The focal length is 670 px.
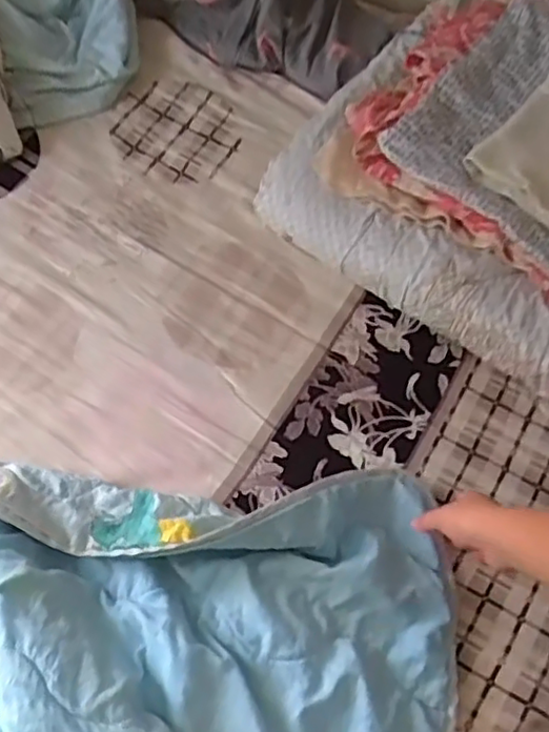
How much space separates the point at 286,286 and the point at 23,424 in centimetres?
36.6

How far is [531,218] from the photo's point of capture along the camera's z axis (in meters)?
0.84

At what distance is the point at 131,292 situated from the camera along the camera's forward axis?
840 millimetres

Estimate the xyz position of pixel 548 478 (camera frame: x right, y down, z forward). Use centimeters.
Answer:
(30.7, 13.1, 79.0)

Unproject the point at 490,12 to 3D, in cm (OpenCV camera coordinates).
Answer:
(28.7, -47.3, 103.5)

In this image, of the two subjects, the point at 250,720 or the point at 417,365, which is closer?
the point at 250,720

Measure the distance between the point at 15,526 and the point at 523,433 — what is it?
1.893ft

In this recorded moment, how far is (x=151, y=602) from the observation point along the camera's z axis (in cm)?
61.1

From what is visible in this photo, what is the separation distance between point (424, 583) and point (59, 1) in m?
0.93

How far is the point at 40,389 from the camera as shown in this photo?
2.497 ft

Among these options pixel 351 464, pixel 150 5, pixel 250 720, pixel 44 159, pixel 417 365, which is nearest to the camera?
pixel 250 720

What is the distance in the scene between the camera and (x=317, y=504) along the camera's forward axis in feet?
2.17

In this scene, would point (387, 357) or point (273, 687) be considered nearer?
point (273, 687)

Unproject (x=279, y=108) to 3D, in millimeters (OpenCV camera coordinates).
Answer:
(1, -361, 1031)

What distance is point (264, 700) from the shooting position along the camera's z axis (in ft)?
1.88

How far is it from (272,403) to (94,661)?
35.6cm

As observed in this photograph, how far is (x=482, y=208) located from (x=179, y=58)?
51.1 cm

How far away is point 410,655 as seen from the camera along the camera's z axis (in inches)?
25.18

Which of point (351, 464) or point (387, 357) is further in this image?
point (387, 357)

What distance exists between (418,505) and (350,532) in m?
0.08

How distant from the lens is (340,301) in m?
0.87

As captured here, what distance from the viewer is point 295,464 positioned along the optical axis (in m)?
0.75

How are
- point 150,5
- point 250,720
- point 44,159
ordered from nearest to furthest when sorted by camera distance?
point 250,720
point 44,159
point 150,5
